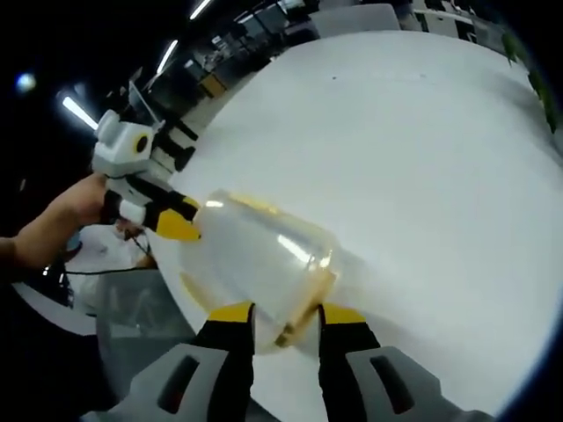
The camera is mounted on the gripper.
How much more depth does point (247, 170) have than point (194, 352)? 29.0 cm
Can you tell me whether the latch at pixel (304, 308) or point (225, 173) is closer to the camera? the latch at pixel (304, 308)
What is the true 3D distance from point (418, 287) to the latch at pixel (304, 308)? 11.1 cm
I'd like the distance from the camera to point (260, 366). 17.2 cm
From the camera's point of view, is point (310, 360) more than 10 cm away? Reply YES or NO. YES
